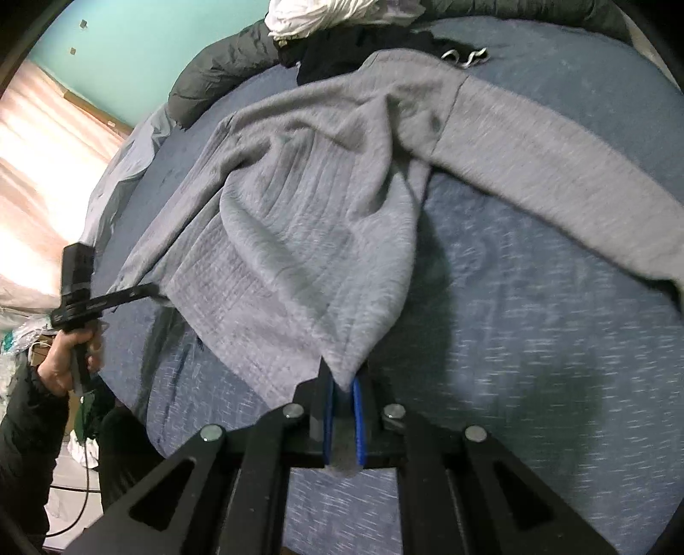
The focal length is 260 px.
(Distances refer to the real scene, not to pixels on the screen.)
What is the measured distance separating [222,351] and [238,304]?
0.052 meters

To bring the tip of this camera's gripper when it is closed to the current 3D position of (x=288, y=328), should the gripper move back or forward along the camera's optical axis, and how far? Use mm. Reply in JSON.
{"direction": "forward", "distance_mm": 68}

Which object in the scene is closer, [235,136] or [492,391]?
[492,391]

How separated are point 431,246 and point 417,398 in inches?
5.05

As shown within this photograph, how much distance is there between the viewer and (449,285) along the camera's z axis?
201mm

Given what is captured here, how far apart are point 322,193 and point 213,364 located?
23.6 cm

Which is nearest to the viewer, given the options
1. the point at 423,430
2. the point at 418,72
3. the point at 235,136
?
the point at 423,430

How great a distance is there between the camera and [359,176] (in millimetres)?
261

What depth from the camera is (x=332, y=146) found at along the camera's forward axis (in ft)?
0.986

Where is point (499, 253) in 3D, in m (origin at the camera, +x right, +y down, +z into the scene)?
(0.130, -0.031, 0.188)

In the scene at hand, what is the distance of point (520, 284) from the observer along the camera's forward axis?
17.1 cm

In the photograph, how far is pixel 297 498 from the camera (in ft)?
0.576

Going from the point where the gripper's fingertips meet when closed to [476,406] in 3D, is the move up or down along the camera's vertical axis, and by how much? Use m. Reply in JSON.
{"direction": "down", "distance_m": 0.045}

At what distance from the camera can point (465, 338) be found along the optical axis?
0.585 feet

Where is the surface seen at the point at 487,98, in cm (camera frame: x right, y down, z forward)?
(17.4, -23.3, 21.7)

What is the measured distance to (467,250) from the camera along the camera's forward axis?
8.03 inches

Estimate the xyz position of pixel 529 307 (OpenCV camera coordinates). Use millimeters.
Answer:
(140, 12, 160)

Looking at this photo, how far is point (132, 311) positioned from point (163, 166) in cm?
63.2

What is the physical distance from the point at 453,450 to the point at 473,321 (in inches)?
5.45

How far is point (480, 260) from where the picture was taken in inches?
7.68

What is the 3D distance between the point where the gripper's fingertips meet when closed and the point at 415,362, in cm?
8.3

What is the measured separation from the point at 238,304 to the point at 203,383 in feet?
0.383

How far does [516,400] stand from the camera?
0.459ft

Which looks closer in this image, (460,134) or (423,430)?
(423,430)

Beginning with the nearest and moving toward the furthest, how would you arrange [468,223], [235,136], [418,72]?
[468,223] < [418,72] < [235,136]

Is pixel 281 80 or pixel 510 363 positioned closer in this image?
pixel 510 363

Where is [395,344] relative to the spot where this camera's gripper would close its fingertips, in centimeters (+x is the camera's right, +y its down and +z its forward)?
(4.0, 0.6, 7.3)
